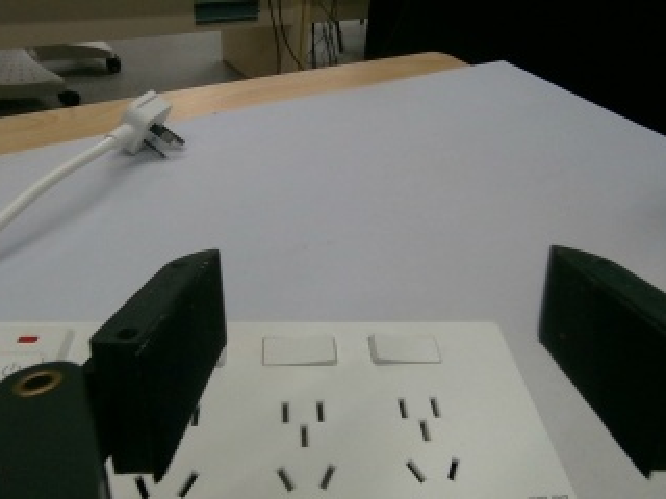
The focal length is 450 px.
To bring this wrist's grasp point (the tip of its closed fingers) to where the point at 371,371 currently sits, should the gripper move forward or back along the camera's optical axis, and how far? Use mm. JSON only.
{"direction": "forward", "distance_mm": 66}

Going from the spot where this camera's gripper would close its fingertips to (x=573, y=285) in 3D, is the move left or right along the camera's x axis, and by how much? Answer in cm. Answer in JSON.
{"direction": "right", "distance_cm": 3.8}

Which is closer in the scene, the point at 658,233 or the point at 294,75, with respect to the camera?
the point at 658,233

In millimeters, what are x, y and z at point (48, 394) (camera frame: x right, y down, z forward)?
(-38, 19, 60)

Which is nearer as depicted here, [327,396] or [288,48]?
[327,396]

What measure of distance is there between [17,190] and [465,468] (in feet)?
0.943

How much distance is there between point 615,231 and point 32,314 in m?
0.358

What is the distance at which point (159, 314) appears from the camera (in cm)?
7.2

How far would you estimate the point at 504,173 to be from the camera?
0.358 metres

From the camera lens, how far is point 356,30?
1897mm

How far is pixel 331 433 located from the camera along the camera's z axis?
159 millimetres

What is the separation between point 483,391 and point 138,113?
0.260m

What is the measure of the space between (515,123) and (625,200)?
128 mm

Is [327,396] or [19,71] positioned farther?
[19,71]

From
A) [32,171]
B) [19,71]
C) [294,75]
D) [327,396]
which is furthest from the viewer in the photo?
[19,71]

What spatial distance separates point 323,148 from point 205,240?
13.4cm

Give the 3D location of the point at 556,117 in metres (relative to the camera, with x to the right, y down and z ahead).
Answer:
(0.227, -0.134, 0.455)

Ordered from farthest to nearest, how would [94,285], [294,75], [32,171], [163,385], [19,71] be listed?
1. [19,71]
2. [294,75]
3. [32,171]
4. [94,285]
5. [163,385]

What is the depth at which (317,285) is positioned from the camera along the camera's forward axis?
0.245 meters

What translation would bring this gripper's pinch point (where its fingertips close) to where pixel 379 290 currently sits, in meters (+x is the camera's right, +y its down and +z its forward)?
(0.015, 0.015, 0.134)

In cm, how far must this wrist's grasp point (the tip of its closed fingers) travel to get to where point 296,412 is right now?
7.5

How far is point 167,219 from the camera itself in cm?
27.0

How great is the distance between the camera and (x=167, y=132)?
12.12 inches

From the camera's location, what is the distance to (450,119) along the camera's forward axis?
16.50 inches

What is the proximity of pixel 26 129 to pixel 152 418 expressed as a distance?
37.9 cm

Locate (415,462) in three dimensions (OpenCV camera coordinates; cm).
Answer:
(2.8, 7.3, 15.5)

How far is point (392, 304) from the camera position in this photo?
9.48 inches
